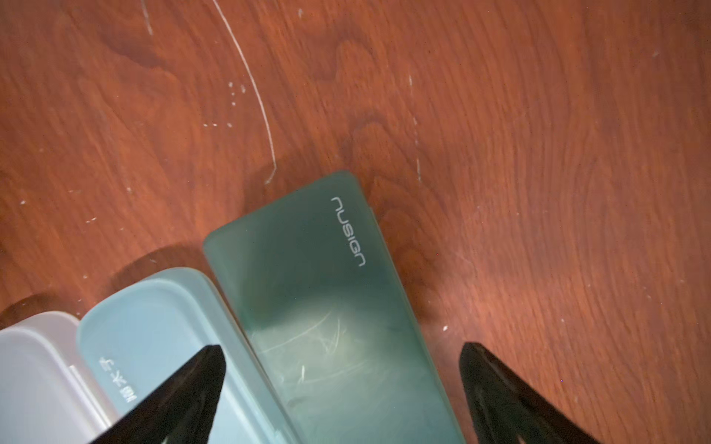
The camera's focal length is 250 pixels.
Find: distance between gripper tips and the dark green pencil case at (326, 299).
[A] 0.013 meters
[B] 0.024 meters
B
